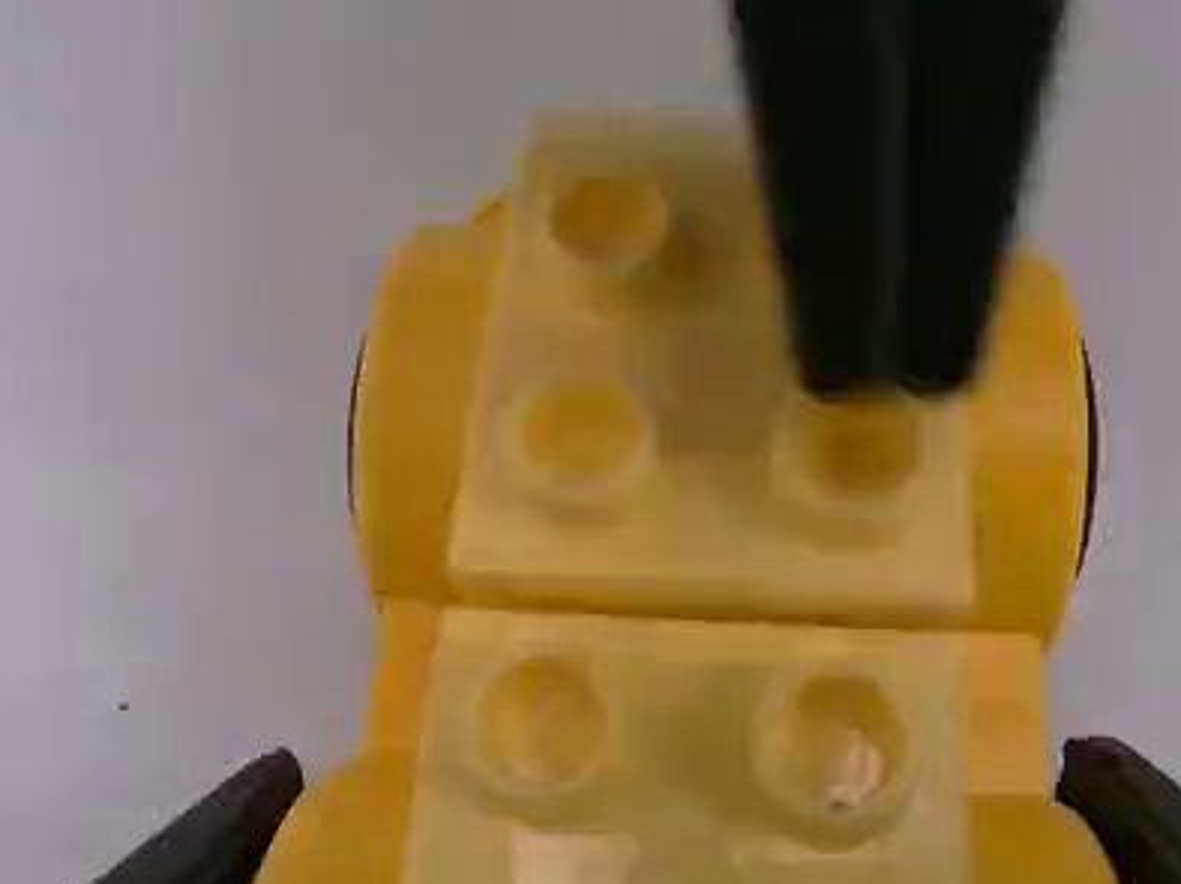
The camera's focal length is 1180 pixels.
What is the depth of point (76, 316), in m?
0.13
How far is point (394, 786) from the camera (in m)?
0.07
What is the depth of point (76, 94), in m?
0.14
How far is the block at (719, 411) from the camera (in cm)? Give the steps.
Actual size ~ 3.4 cm
Endpoints: (709, 616), (733, 131)
Size in the image = sqrt((733 - 709)**2 + (616 - 131)**2) = 486 px
Distance = focal length * actual size / size in the image = 1180 * 3.4 / 486 = 8.3 cm
